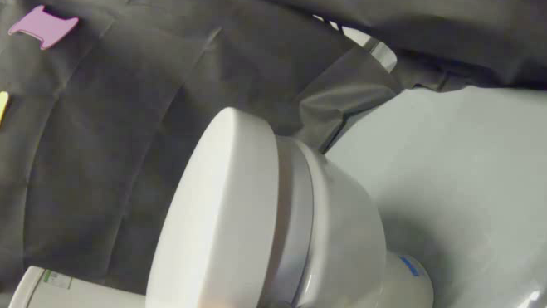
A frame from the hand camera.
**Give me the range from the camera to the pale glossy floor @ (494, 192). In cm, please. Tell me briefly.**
It's roughly 39.2 cm from the lens.

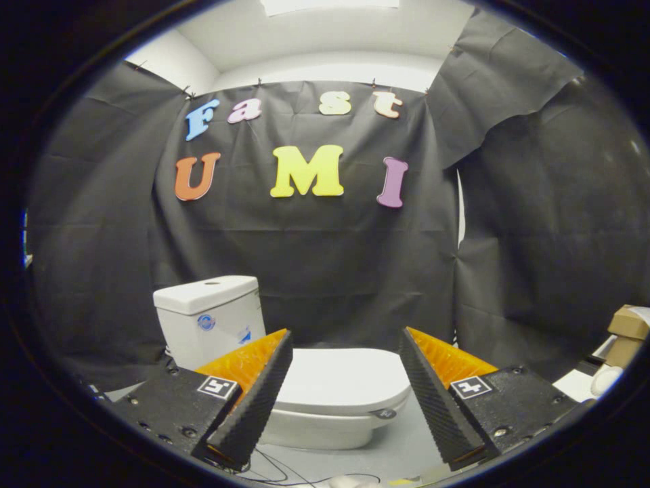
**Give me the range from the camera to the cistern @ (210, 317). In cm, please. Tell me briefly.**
It's roughly 42.9 cm from the lens.

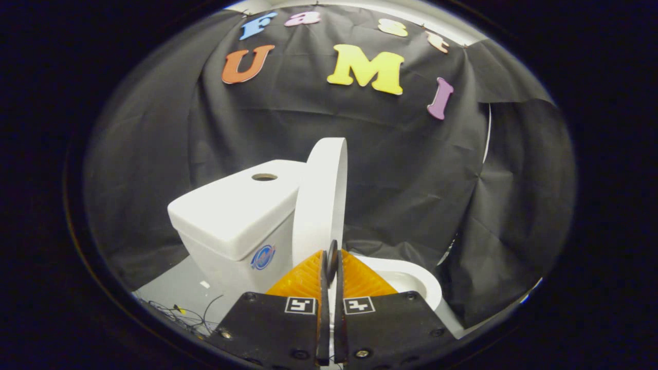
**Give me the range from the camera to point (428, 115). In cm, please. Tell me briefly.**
It's roughly 74.7 cm from the lens.

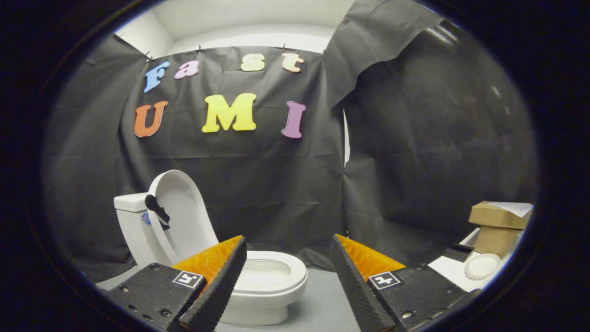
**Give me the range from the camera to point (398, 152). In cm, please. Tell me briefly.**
It's roughly 63.7 cm from the lens.

